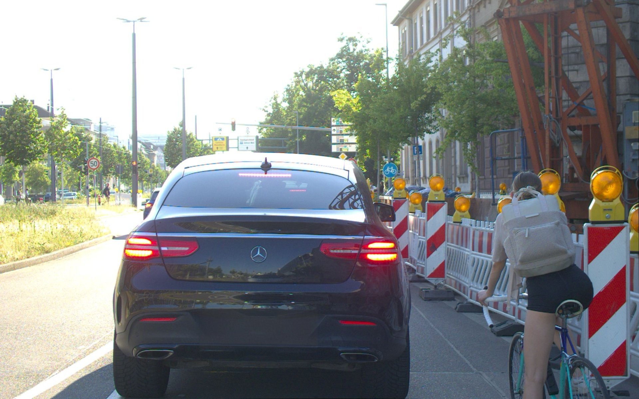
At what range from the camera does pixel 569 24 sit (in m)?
15.7

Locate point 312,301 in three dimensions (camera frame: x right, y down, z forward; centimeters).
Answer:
(-3, 65, 700)

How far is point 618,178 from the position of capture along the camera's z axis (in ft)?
55.7

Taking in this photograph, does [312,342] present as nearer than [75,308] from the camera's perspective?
Yes

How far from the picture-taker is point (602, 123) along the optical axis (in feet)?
51.6

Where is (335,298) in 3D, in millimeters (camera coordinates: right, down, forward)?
(112, 626, 7010)

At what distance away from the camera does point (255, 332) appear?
7.02 m

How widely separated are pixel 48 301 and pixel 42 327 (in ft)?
8.44

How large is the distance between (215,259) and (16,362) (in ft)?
10.7

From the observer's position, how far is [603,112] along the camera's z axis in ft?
51.9

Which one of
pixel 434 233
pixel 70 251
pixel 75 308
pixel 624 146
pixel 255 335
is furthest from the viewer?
pixel 70 251

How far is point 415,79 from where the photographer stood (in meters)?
42.7

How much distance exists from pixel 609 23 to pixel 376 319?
1002 cm

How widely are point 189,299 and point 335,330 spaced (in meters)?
0.91

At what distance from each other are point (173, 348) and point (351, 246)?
4.17ft

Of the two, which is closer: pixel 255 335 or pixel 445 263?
pixel 255 335

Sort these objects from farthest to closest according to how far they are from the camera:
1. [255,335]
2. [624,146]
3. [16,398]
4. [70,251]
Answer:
[70,251] → [624,146] → [16,398] → [255,335]

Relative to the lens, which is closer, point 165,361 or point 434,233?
point 165,361

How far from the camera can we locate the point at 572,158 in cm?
1563

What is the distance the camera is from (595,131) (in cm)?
1586

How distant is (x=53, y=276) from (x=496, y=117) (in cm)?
1561

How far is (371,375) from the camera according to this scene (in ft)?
24.7

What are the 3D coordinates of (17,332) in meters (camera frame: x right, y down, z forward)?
(-3.01, 1.36, 11.42)
